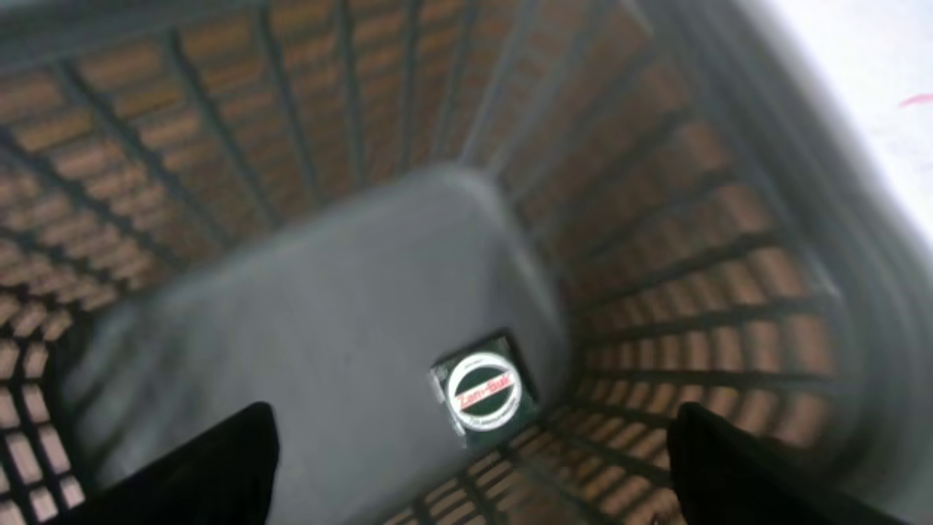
So how far away from us is the grey basket at (701, 293) in this picture? Round it. Answer: 26 cm or so.
Q: lateral offset of the grey basket at (701, 293) from the end effector's fingertips. Round it. Answer: For the grey basket at (701, 293): 13 cm to the right.
How far forward is the round label at (480, 391), measured from the fingertips along where the gripper points? Round it. Answer: The round label at (480, 391): 21 cm.
